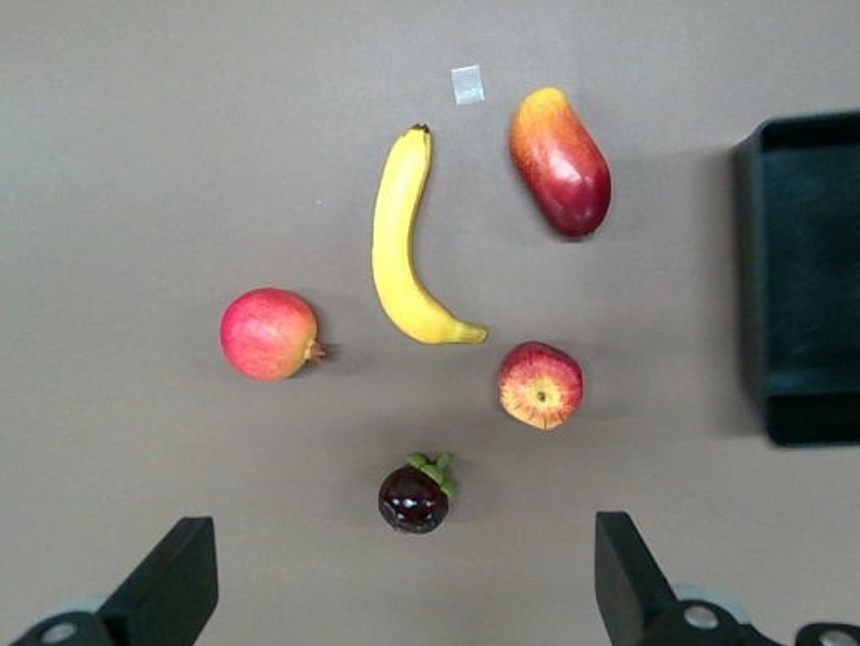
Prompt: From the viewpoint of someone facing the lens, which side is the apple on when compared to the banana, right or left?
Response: left

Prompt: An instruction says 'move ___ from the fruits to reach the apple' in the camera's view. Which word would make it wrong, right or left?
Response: left

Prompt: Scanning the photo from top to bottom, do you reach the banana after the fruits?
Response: no

